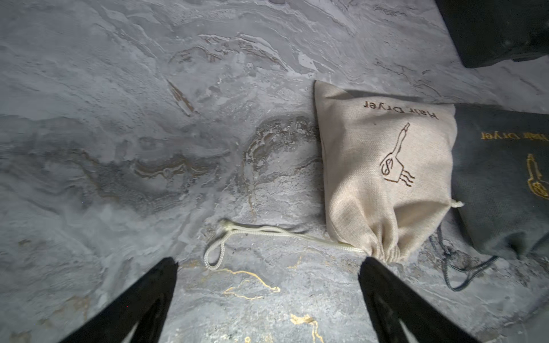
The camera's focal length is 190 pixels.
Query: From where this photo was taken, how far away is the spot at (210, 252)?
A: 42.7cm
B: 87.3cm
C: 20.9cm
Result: C
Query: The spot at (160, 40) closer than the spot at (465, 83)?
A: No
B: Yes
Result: B
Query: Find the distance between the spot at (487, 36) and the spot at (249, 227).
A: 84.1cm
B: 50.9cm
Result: B
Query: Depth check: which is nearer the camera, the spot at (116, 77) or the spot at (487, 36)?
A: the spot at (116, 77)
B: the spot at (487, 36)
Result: A
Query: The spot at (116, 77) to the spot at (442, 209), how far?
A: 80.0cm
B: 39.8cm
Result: B
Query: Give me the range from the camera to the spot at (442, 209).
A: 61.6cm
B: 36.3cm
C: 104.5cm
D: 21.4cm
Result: D
